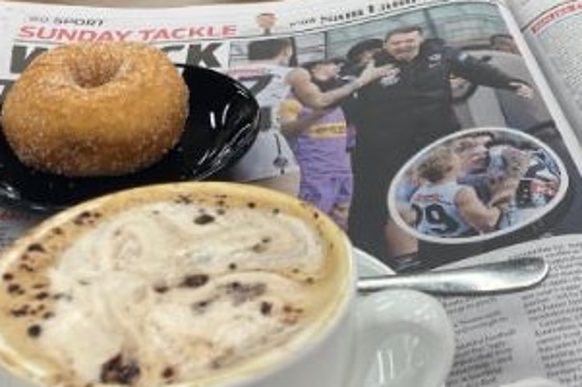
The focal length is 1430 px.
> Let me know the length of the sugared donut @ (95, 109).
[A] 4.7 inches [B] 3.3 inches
[B] 3.3 inches
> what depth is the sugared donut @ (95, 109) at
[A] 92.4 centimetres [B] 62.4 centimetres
[B] 62.4 centimetres
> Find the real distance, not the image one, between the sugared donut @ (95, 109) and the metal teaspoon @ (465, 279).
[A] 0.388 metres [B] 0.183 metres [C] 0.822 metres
[B] 0.183 metres
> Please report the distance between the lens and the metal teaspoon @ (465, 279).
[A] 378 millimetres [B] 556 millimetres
[B] 556 millimetres
